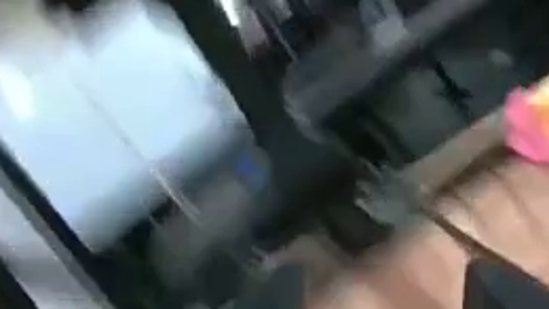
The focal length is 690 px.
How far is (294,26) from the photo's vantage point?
3666 millimetres

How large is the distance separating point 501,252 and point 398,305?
0.359 feet

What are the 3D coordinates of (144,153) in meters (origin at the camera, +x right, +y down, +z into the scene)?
(-0.669, -0.003, 3.695)

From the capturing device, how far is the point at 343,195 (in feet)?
2.55

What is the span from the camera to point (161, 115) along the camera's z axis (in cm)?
369.0

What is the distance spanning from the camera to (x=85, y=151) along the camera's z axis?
3669 millimetres

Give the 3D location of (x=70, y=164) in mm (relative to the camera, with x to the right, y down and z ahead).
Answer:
(-1039, 52, 3659)

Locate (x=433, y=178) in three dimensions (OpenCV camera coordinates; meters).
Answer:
(0.199, 0.030, 0.842)

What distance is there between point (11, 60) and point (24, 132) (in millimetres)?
362

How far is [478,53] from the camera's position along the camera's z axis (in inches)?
119.77

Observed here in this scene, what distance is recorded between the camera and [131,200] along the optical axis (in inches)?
146.52

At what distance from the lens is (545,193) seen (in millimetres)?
624

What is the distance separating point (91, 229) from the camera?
3693 millimetres

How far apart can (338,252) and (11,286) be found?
35.5 centimetres

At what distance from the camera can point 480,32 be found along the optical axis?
9.895 ft

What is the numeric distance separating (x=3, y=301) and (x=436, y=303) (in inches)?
18.06

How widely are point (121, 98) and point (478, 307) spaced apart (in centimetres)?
366.6
